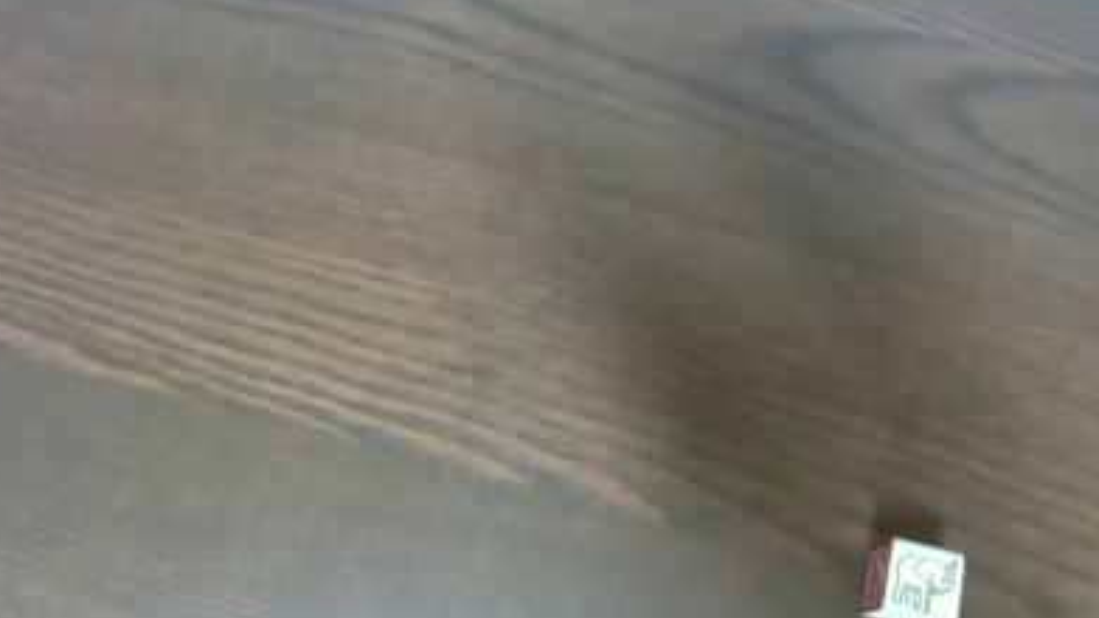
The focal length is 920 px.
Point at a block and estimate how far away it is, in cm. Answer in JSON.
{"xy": [914, 568], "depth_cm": 36.3}
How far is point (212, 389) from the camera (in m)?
0.39
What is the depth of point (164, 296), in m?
0.40
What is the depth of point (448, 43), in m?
0.46
